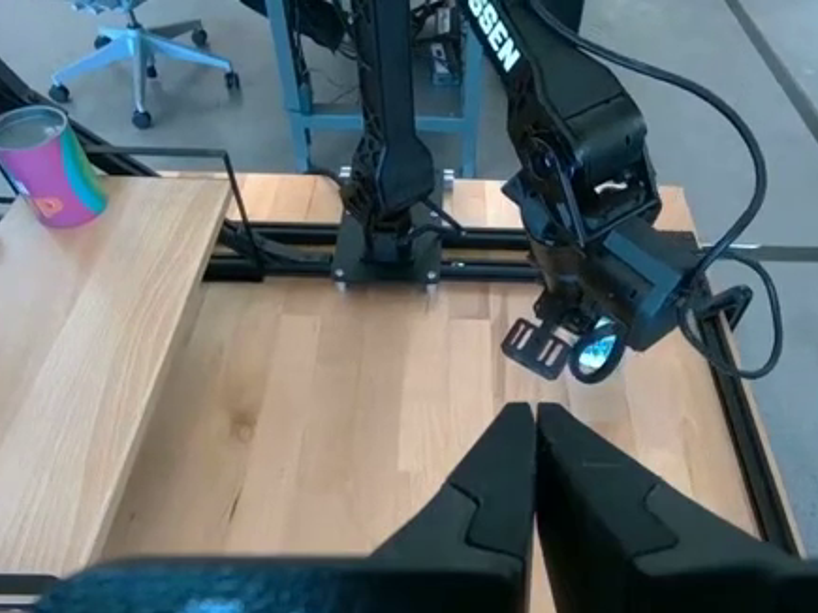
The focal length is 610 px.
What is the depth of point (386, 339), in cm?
68.3
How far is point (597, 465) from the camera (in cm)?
7.9
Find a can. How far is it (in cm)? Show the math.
Position in the image: (29, 138)
Edges: (13, 183), (82, 149)
Apparent span = √((82 - 13)² + (183 - 149)²) = 77 px
Real span ≈ 6.3 cm
Depth = focal length · real span / apparent span = 610 · 6.3 / 77 = 49.9 cm
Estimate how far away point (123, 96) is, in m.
2.442
